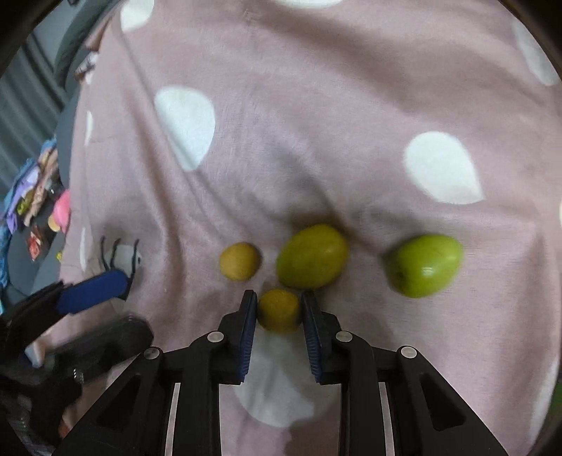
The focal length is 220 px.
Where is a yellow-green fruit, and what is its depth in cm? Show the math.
Position in the image: (315, 255)
Edges: (286, 285), (339, 232)
Span in pixels = sqrt((339 - 286)**2 + (285 - 232)**2) = 75 px
Physical span ~ 4.4 cm
Depth = focal length * physical span / span in pixels = 220 * 4.4 / 75 = 12.9 cm
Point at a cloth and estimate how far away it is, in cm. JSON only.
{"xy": [252, 121], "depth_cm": 14.2}
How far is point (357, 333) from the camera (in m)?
0.112
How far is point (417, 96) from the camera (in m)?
0.113
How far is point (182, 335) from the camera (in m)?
0.145
